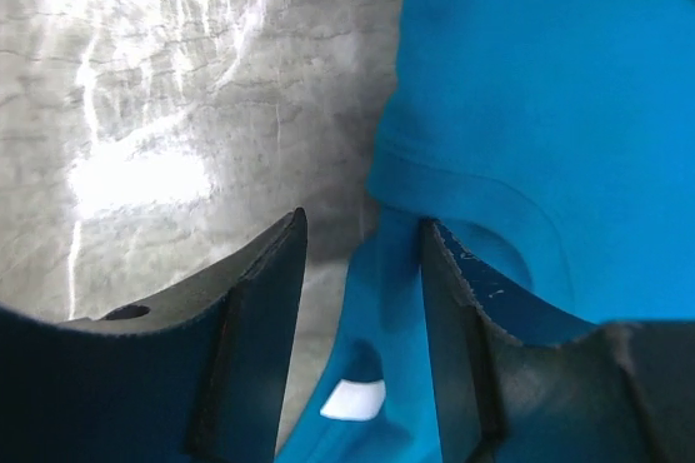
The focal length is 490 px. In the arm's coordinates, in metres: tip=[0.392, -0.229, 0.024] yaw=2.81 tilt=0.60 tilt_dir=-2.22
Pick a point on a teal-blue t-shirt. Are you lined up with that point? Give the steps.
Teal-blue t-shirt: at (585, 113)
Going straight down, the gripper lands at: (357, 211)
Offset right in the picture: about 0.075 m
Offset up in the picture: about 0.031 m
Picture right, in the arm's axes = (cos(yaw), sin(yaw)) = (cos(2.81), sin(2.81)) = (-0.946, 0.326)
Picture up, in the arm's axes = (-sin(yaw), cos(yaw)) = (-0.326, -0.946)
Move = offset right * picture right + offset up * picture up = 0.075 * (-0.946, 0.326) + 0.031 * (-0.326, -0.946) = (-0.081, -0.005) m
New position = tip + move = (0.392, -0.229) + (-0.081, -0.005) = (0.311, -0.234) m
Distance to move = sqrt((-0.081)^2 + (-0.005)^2) = 0.081 m
Lined up (within 0.02 m)? 0.081 >= 0.02, so no
